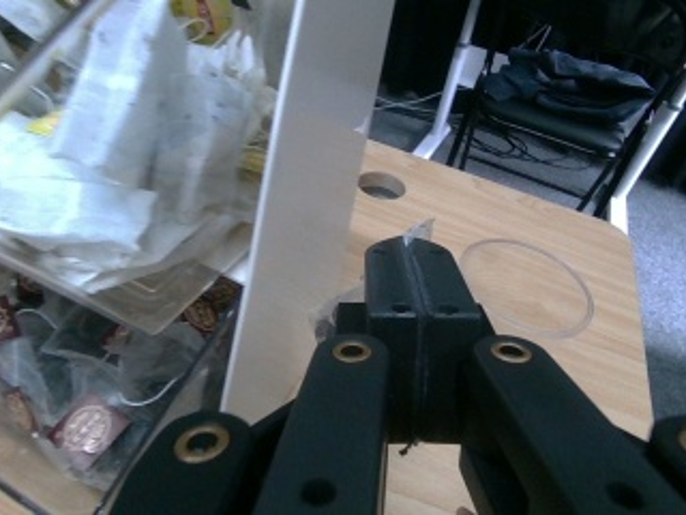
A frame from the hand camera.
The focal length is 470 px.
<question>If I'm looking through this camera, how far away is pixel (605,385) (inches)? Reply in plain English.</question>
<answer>About 12.3 in from the camera.</answer>
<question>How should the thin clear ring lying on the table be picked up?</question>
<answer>Gently, by its rim</answer>
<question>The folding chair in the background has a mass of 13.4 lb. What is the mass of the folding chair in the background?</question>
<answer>The folding chair has a mass of 13.4 lb.</answer>
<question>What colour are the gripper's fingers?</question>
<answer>Black</answer>
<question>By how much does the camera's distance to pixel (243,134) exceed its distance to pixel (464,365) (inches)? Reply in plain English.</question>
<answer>2.3 in more distance.</answer>
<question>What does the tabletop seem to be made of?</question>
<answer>Wood</answer>
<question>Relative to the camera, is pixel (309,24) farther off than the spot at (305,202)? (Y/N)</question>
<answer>N</answer>
